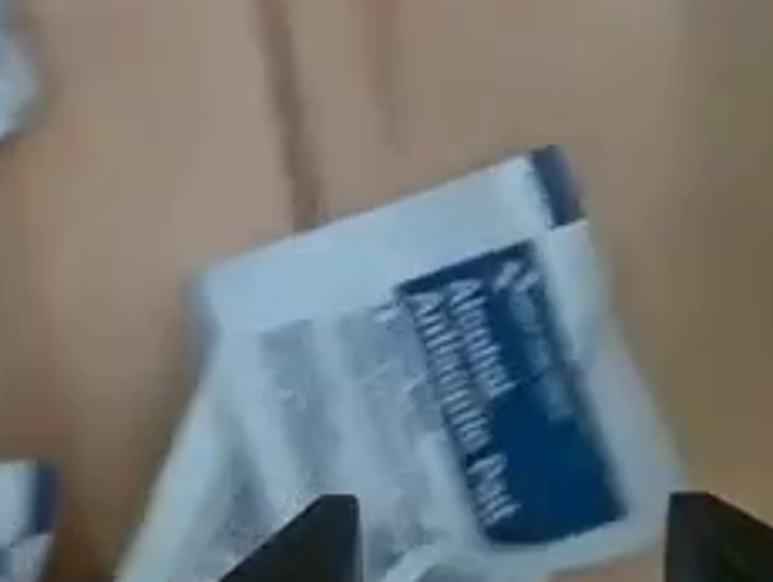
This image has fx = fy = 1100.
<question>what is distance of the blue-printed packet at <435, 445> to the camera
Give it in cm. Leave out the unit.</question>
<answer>14.8</answer>
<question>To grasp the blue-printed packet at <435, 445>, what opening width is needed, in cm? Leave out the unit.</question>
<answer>5.3</answer>
